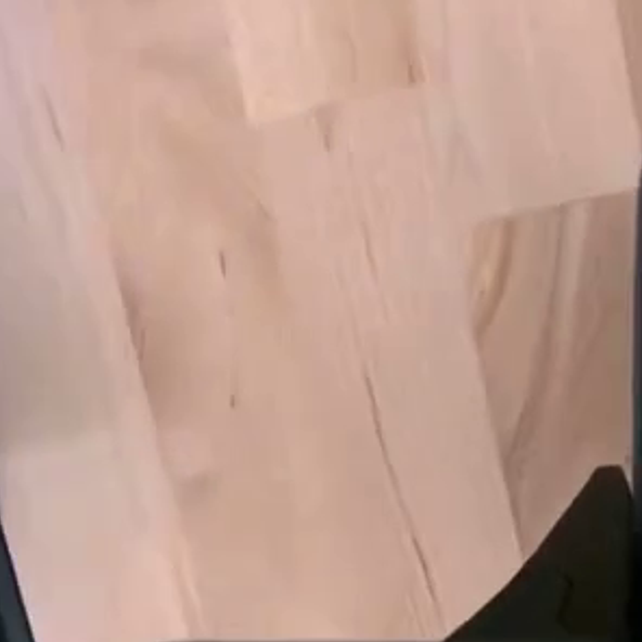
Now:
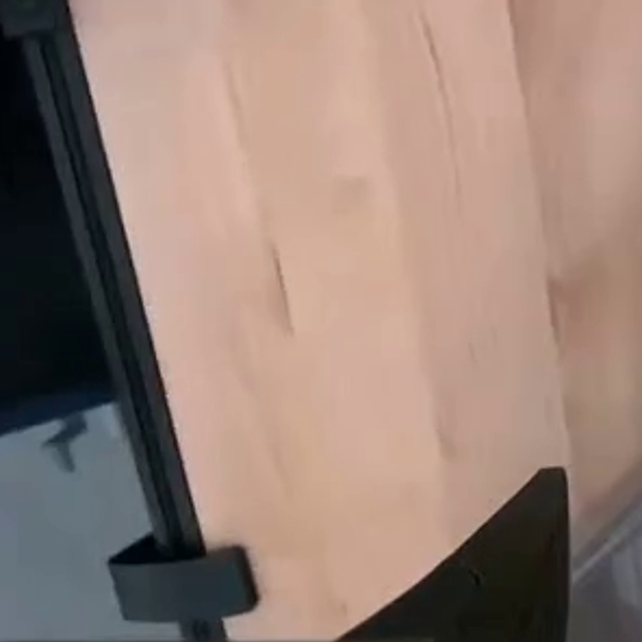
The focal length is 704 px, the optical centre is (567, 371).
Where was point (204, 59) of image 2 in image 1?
[142, 566]
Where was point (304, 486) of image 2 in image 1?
out of view
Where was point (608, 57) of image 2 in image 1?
hidden
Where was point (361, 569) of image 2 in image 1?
out of view
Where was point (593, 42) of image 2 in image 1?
hidden
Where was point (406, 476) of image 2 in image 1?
out of view
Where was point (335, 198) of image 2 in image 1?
out of view
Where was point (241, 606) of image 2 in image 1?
out of view
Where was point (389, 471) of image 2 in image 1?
out of view
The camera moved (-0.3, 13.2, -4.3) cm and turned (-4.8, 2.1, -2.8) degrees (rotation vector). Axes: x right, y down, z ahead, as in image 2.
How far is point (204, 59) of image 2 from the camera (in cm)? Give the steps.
Match in image 1: (142, 566)
Lens distortion: small
Without the rotation = (142, 566) rotated by (4.8, -2.1, 2.8) degrees = (107, 486)
Shift in y = 486 - 59 = 427 px
Pixels from centre = 486 - 371 = 115 px
Depth = (focal length * move down - pixels from centre * move ahead) / shift = (704 * 13.2 - 115 * (-4.3)) / 427 = (9292.8 - (-494.5)) / 427 = 9787.3 / 427 = 22.9 cm
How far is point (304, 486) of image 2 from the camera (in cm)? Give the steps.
Match in image 1: out of view, so can't triangulate
Depth ~ 25.0 cm
